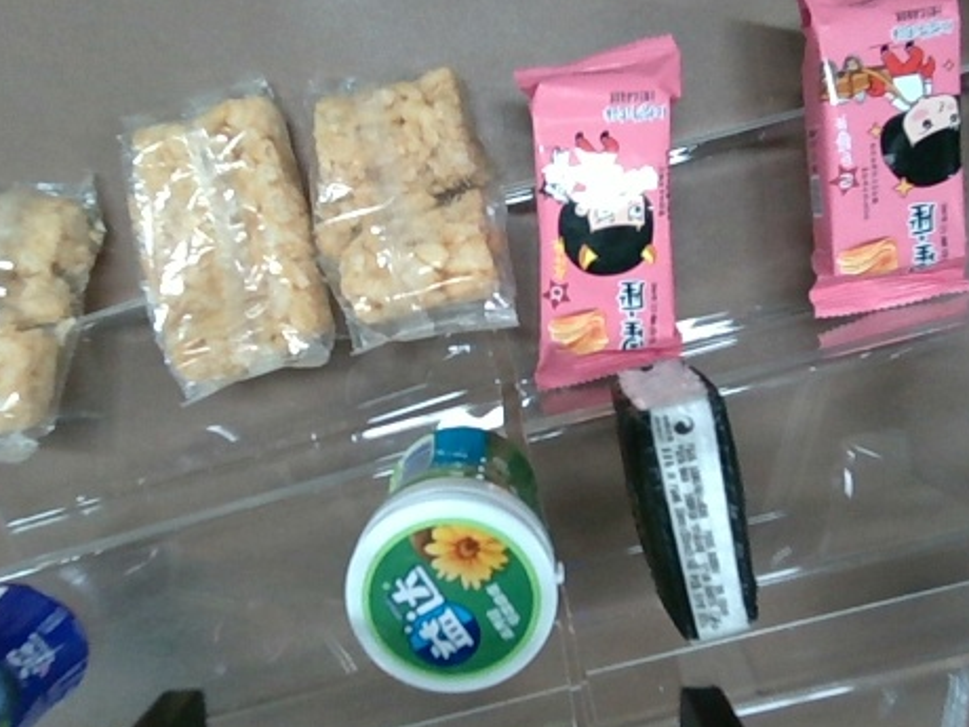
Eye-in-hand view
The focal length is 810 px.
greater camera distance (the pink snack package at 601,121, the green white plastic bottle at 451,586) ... pink snack package
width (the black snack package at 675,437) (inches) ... 1.3
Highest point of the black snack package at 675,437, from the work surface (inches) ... 5.6
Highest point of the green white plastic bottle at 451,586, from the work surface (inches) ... 6.7
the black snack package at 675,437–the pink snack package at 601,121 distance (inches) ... 4.8
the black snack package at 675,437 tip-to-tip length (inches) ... 3.3
